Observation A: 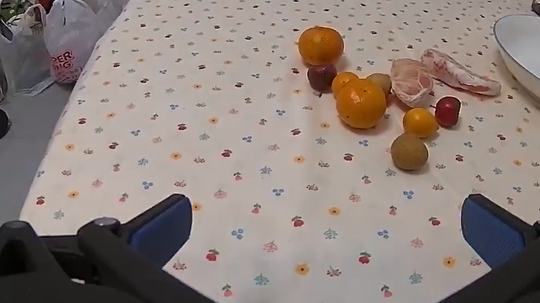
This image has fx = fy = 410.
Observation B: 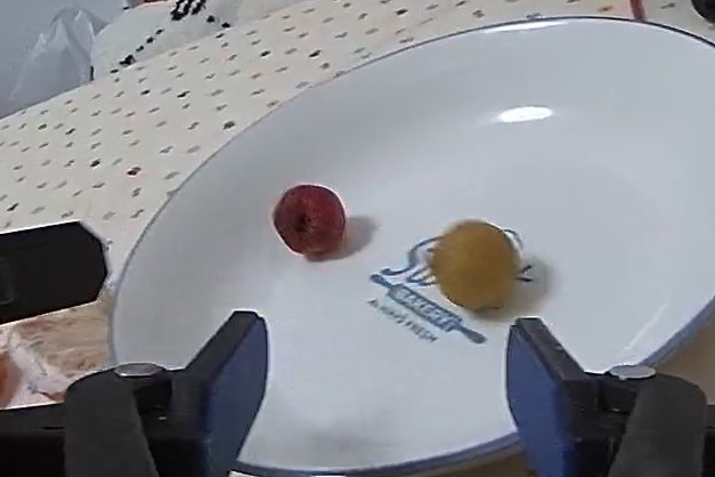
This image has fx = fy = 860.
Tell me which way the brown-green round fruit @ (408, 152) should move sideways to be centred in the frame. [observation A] Left.
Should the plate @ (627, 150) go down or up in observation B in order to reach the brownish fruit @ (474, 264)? Down.
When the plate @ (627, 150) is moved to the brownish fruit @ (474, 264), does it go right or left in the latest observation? Left.
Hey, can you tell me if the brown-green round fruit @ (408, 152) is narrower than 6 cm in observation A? Yes.
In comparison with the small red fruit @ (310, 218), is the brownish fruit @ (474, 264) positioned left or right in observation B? Right.
